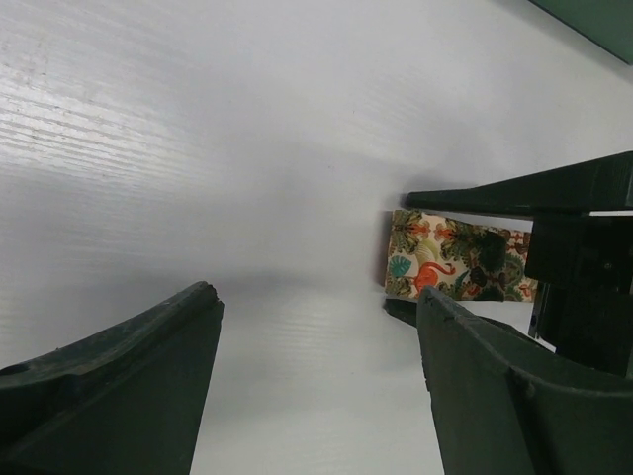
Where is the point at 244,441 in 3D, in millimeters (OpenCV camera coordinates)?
(-36, 104, 217)

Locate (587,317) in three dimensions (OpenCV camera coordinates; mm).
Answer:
(122, 36, 187)

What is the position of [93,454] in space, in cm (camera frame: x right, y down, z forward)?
(-3.8, 3.7, 7.3)

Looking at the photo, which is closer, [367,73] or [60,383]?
[60,383]

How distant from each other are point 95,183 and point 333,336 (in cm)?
14.2

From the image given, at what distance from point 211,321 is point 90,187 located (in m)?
0.08

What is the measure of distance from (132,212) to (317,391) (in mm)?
137

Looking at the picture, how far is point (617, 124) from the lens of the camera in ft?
1.30

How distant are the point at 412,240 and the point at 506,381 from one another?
0.544 feet

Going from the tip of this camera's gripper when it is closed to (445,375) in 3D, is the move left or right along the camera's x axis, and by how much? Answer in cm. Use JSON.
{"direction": "right", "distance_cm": 3.3}

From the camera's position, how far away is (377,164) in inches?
9.61

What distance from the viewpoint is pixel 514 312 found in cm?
33.3

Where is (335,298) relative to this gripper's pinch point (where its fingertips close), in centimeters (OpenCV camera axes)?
(1.1, 1.6, 8.9)

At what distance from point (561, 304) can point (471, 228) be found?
63 mm

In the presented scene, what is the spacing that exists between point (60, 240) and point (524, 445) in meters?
0.17

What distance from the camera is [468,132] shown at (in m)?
0.28

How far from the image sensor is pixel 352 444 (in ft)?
0.84

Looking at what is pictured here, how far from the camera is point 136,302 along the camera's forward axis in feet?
0.60

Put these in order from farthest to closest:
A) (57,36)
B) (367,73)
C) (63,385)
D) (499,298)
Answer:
(499,298) > (367,73) > (57,36) > (63,385)

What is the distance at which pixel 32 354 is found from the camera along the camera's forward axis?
0.16 meters

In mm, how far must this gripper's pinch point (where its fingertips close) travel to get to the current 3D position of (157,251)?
78

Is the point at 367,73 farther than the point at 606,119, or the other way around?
the point at 606,119

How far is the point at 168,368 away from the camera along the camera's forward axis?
0.10 metres

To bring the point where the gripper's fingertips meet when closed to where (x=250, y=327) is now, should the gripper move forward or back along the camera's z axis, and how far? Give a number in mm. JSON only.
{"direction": "forward", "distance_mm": 63}

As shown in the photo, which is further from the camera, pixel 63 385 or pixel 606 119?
pixel 606 119

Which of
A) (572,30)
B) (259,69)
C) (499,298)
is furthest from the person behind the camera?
(572,30)

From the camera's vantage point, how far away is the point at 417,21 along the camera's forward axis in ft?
0.82
